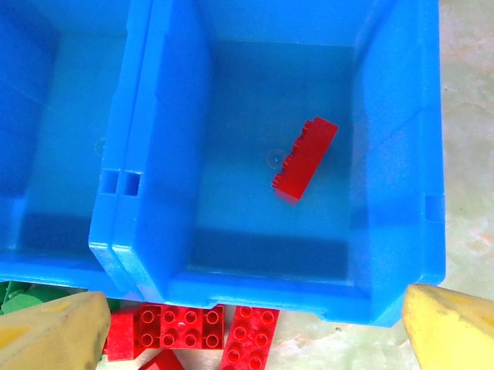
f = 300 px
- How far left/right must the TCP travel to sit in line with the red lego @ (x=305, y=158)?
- Right: 1.6 in
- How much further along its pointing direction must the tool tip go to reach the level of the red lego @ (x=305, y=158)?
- Approximately 5.6 in
